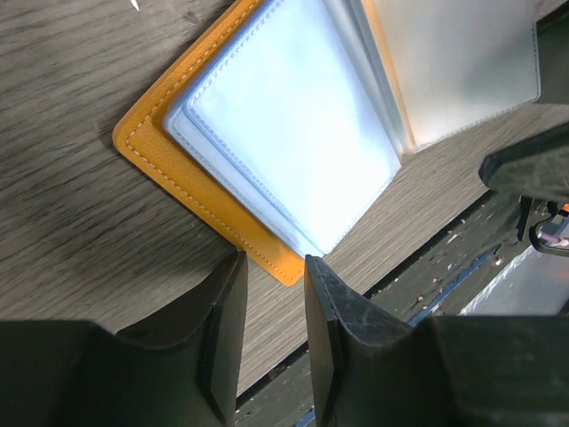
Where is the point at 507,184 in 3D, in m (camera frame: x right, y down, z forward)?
(0.075, -0.010, 0.130)

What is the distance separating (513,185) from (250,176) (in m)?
0.089

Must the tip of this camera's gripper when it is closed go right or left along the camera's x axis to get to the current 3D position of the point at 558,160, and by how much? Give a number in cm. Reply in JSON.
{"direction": "right", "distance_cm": 9.0}

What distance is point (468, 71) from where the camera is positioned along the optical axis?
5.73 inches

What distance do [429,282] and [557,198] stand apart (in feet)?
0.502

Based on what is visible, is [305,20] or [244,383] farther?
[244,383]

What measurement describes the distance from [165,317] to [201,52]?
7.0 centimetres

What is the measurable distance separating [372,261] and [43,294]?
0.158 m

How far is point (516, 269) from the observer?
0.386 m

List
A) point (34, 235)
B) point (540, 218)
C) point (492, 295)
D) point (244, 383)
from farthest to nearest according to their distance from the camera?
point (492, 295), point (540, 218), point (244, 383), point (34, 235)

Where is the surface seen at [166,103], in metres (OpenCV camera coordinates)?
(-0.032, -0.030, 0.104)

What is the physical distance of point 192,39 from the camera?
0.106m

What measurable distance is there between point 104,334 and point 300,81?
103mm

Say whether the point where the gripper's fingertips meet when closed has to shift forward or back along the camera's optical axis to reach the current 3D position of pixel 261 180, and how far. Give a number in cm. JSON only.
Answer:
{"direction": "back", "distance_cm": 1.9}

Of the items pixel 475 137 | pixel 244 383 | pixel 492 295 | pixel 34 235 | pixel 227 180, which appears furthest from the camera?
pixel 492 295

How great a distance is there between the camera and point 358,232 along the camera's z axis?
0.642ft

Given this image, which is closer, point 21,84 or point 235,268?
point 21,84

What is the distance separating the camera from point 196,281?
14.3cm

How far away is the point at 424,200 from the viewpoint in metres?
0.221

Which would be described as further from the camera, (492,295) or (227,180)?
(492,295)

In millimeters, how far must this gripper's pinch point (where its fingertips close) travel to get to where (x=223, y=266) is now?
28

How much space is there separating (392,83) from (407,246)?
0.115m

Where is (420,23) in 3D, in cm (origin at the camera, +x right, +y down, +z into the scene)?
(4.8, -6.7, 13.5)

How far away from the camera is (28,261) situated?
0.104 metres

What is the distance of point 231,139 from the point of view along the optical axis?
116 mm

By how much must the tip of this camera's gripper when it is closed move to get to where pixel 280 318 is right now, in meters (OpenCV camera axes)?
(0.003, 0.032, 0.037)

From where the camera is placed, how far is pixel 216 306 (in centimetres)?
9.0
